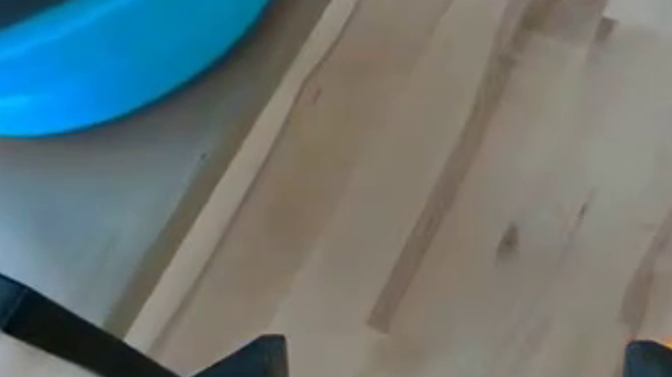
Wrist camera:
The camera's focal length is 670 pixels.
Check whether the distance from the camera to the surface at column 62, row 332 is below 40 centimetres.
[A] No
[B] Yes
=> B
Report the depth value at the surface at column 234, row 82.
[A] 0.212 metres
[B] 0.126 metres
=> A
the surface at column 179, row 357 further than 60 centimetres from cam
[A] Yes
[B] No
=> B
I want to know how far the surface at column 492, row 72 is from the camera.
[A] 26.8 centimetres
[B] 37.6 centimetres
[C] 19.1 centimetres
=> B
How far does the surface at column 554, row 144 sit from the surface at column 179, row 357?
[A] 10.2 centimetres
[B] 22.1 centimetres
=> B
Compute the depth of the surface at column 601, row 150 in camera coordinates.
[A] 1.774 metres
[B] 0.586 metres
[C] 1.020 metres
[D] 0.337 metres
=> D
